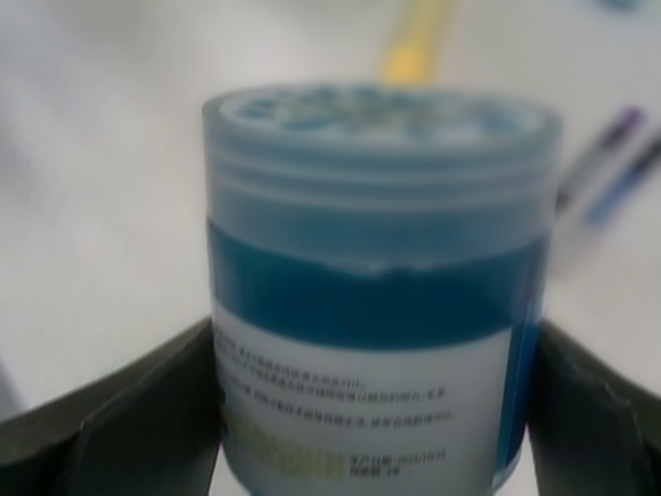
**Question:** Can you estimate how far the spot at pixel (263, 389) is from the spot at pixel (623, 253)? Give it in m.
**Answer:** 0.240

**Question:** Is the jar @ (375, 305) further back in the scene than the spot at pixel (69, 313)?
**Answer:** No

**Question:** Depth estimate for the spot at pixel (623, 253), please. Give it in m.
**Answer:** 0.297

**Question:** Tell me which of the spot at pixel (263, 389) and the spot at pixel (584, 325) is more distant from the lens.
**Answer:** spot at pixel (584, 325)

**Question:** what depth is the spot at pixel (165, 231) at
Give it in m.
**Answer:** 0.349

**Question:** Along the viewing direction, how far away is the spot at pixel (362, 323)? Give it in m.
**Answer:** 0.097

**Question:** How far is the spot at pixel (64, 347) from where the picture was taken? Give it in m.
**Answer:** 0.341

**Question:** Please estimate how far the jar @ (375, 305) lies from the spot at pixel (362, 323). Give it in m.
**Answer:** 0.004

